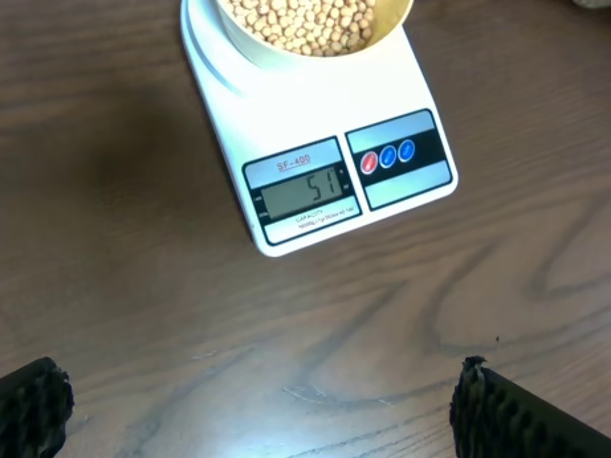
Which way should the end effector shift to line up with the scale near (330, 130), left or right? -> right
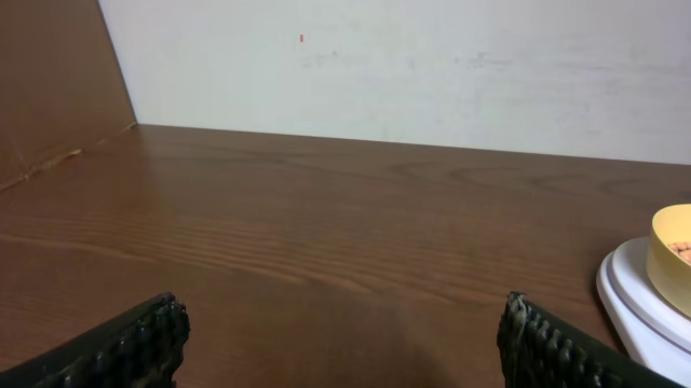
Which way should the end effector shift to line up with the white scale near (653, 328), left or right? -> right
